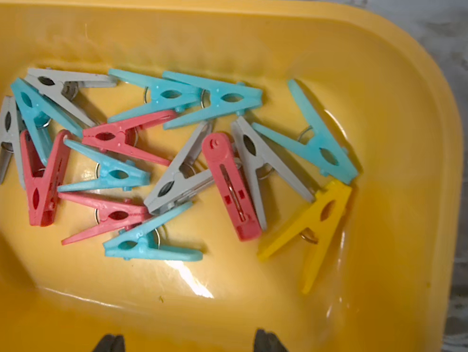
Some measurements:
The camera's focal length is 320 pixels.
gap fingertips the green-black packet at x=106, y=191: No green-black packet in view.
